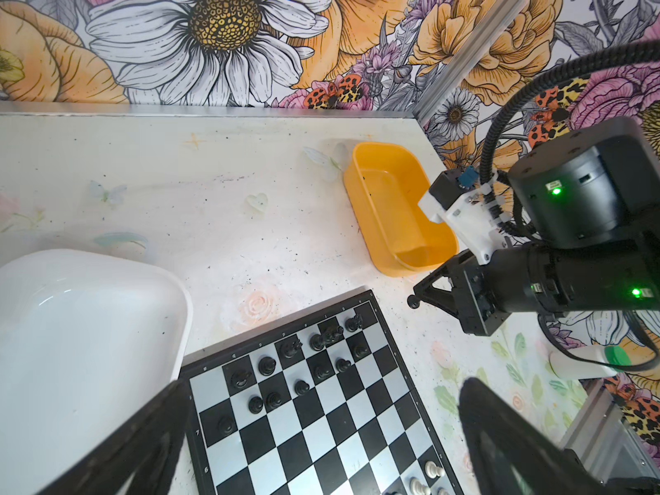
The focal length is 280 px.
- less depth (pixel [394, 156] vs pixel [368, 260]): pixel [368, 260]
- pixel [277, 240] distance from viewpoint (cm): 43.1
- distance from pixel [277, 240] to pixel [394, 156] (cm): 30.5
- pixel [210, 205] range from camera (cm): 40.8
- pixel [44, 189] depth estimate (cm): 33.0
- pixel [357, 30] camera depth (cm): 50.5
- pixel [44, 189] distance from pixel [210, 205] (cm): 18.5
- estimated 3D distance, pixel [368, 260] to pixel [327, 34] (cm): 38.3
